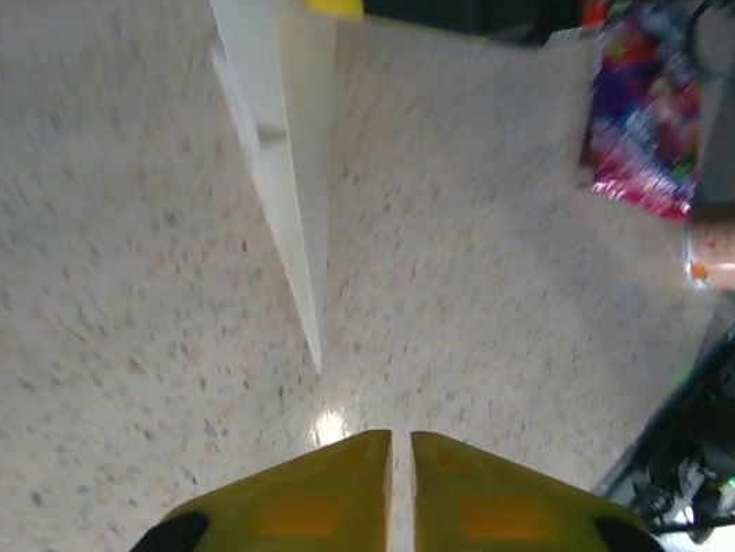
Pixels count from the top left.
farther item, the point at column 432, row 527 vs the point at column 79, row 295: The point at column 79, row 295.
farther item, the point at column 634, row 41 vs the point at column 275, row 156: The point at column 634, row 41.
farther item, the point at column 106, row 125 vs the point at column 288, row 306: The point at column 288, row 306.
distance from camera to the point at column 17, row 70: 16.6 cm.
d(the point at column 106, row 125, the point at column 288, row 306): 9.2 cm.
the point at column 432, row 527–the point at column 634, row 41 distance: 35.6 cm.
